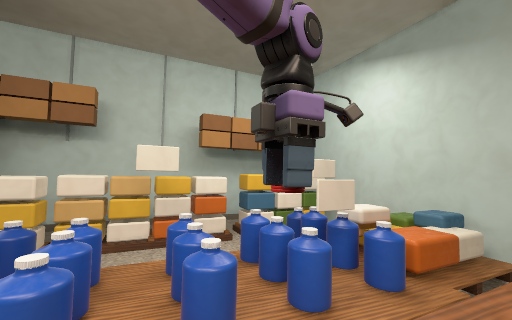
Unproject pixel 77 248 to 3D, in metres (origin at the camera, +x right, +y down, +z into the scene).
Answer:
(-1.121, 0.556, 1.516)

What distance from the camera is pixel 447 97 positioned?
134.30 inches

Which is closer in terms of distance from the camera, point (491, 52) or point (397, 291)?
point (397, 291)

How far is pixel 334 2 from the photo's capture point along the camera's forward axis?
135.40 inches

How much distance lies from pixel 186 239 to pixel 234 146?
3385 millimetres

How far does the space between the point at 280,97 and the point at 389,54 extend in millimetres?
4925

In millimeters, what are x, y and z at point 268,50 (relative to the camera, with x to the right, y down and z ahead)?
(16, -144, 318)

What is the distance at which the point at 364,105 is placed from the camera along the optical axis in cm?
469.4

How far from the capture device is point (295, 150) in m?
0.291

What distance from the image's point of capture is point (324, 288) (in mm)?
1636

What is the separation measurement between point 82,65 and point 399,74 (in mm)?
5688

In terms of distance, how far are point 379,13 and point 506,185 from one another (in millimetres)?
2853

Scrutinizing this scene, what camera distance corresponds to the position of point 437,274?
2316 mm

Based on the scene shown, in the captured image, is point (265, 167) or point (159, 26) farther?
point (159, 26)

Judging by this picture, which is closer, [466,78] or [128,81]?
[466,78]

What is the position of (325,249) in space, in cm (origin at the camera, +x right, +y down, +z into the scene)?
(48.0, 61.8, 166.6)

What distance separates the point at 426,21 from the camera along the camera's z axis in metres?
3.712

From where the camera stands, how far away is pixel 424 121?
3.678m

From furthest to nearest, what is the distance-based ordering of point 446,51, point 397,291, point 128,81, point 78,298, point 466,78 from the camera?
point 128,81 > point 446,51 > point 466,78 > point 397,291 > point 78,298

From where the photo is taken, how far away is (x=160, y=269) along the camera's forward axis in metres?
2.290

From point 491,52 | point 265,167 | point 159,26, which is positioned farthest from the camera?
point 159,26

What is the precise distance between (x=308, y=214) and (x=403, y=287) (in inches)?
45.88

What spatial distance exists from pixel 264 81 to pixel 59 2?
4.899m
